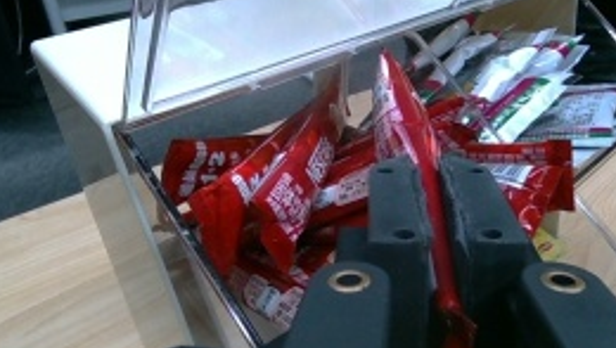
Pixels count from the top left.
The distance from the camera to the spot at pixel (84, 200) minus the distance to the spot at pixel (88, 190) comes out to two hundred seventy-seven millimetres.
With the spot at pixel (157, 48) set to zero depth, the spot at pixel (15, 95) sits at one thousand four hundred sixty-four millimetres.
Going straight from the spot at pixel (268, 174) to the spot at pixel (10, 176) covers one thousand five hundred eighty-eight millimetres.
